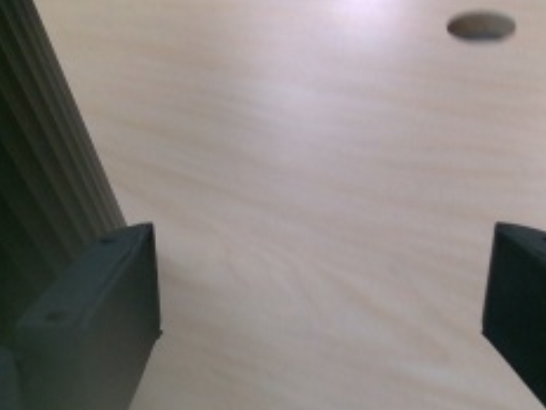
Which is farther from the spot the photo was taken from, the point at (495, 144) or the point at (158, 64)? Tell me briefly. The point at (158, 64) is the farther one.
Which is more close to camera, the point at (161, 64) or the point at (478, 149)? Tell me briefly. Looks like the point at (478, 149).
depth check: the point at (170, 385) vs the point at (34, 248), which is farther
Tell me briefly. The point at (170, 385) is further away.
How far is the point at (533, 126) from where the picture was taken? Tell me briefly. 0.303 m, roughly.
